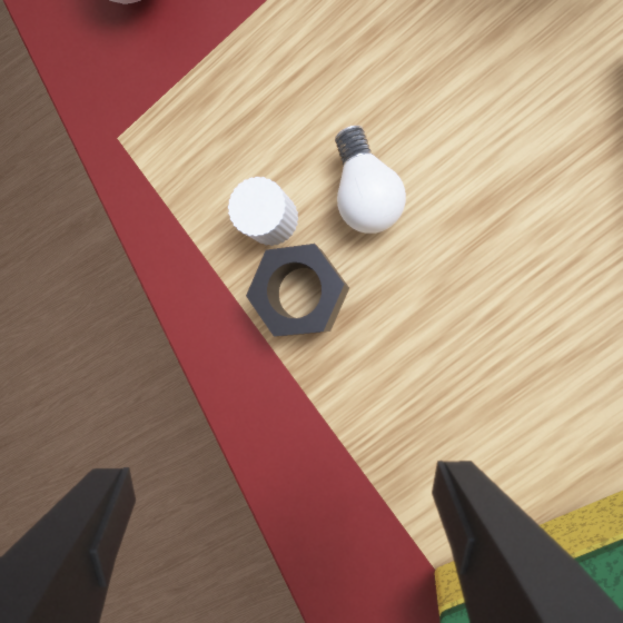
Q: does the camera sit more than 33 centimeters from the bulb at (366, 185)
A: no
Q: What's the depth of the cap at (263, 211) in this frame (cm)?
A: 20.7
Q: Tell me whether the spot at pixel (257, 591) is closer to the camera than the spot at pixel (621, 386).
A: no
